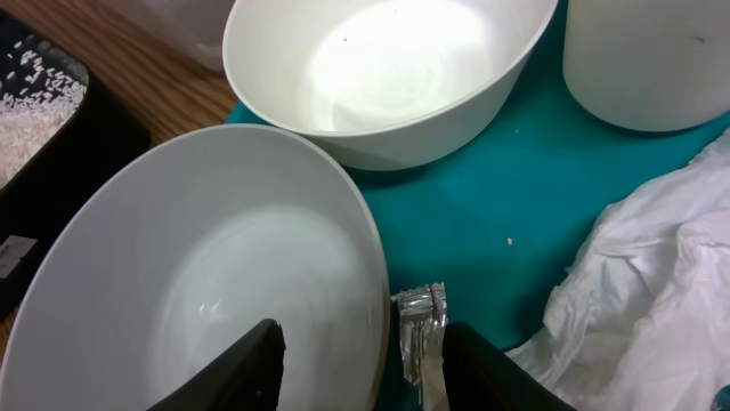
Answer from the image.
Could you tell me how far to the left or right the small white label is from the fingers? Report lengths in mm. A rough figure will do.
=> 156 mm left
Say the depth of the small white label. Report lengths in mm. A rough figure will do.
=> 168 mm
